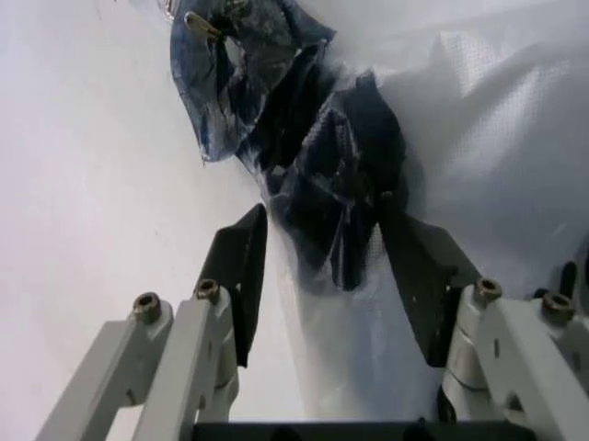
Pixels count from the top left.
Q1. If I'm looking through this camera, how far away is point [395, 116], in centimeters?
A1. 12.0 centimeters

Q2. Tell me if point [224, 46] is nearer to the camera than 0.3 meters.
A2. Yes

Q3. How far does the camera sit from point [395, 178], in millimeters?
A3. 117 millimeters

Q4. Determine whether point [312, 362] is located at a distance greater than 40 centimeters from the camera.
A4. No

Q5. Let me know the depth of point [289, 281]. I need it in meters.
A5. 0.164 meters

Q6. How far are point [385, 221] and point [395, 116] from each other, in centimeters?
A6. 3.3 centimeters

